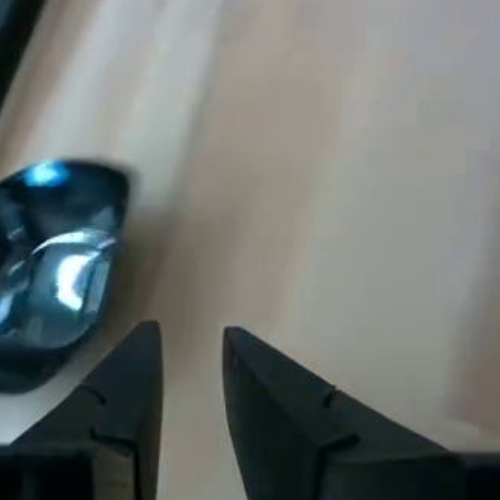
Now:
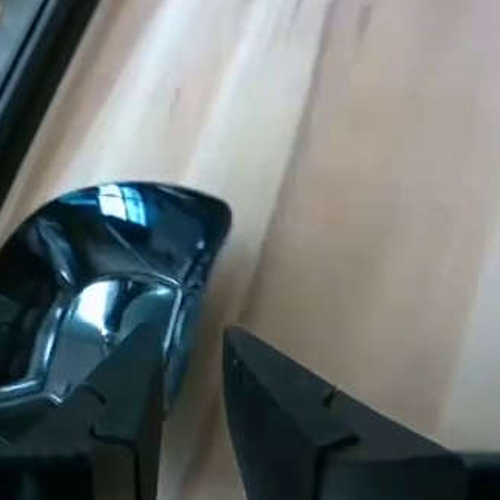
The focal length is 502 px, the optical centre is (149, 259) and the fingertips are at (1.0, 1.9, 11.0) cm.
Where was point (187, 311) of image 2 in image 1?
[109, 264]
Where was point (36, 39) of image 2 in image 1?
out of view
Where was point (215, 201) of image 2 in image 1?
[123, 171]
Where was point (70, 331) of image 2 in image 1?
[23, 287]
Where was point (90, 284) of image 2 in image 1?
[39, 246]
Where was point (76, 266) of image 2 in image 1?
[26, 230]
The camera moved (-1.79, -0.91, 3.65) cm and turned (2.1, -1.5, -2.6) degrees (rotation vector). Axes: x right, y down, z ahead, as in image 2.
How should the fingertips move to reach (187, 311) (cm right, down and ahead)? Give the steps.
In image 1: (109, 264)
Lens distortion: small
Corrected for the turn = (109, 264) rotated by (-2.1, 1.5, 2.6) degrees = (122, 281)
Shift in x = 122 - 187 = -65 px
Pixels from centre = 122 - 149 = -27 px
Depth = (focal length * move right - pixels from centre * move ahead) / shift = (502 * (-1.79) - (-27) * 3.65) / (-65) = (-898.58 - (-98.55)) / (-65) = -800.03 / (-65) = 12.3 cm
Right of the camera = (x - centre x) * depth / focal length = (187 - 149) * 12.3 / 502 = 0.9 cm
Down from the camera = (y - centre y) * depth / focal length = (311 - 259) * 12.3 / 502 = 1.3 cm
Offset = (right, down, depth) - fingertips = (0.9, 1.3, 12.3) - (1.0, 1.9, 11.0) = (-0.1, -0.6, 1.3) cm
Is that point where the fingertips would close? maybe
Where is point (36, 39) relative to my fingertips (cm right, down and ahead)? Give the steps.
In image 1: out of view, so can't triangulate
Depth by eye ~ 22.8 cm
Right of the camera = (x - centre x) * depth / focal length = (36 - 149) * 22.8 / 502 = -5.1 cm
Down from the camera = (y - centre y) * depth / focal length = (39 - 259) * 22.8 / 502 = -10.0 cm
Offset = (right, down, depth) - fingertips = (-5.1, -10.0, 22.8) - (1.0, 1.9, 11.0) = (-6.1, -11.9, 11.8) cm
Is that point where the fingertips would close? no
